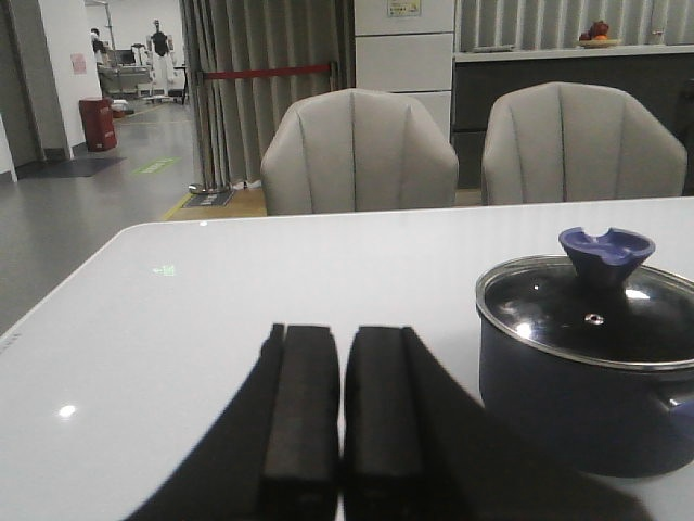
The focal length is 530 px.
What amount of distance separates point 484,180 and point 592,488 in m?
1.235

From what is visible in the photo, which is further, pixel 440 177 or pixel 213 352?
pixel 440 177

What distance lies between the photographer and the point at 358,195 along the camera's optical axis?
1.391 m

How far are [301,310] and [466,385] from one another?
21.0cm

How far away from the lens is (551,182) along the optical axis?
1350 mm

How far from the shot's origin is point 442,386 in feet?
0.293

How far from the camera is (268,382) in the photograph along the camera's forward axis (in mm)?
90

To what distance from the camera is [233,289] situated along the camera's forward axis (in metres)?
0.649

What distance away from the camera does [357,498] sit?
77 mm

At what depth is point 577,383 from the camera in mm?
329

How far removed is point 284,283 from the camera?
657 mm

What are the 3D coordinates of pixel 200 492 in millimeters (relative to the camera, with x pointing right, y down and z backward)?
(-18, 31, -64)

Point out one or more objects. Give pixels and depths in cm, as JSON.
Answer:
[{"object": "pot", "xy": [586, 403], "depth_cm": 33.1}]

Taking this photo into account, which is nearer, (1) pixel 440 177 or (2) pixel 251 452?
(2) pixel 251 452

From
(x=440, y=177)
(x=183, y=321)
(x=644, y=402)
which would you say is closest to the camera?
(x=644, y=402)

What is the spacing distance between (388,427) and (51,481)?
0.377m

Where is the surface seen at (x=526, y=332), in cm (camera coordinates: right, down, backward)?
(11.9, 6.4, -35.5)

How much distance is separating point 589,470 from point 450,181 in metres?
0.970
